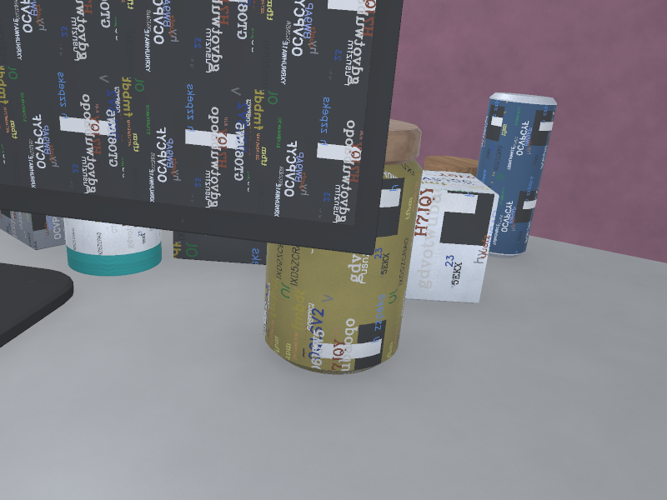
**If you measured from the camera, how much farther would the spot at x=579, y=447 be than the spot at x=372, y=153 in mm? Leave out the unit.**
31

**If you measured from the camera, how much farther would the spot at x=489, y=263 be than the spot at x=413, y=202 in mm? Leave out the unit.**
192

**If you measured from the camera, how much farther would the spot at x=625, y=282 be than the spot at x=268, y=182 in mm? Leave out the unit.**
221

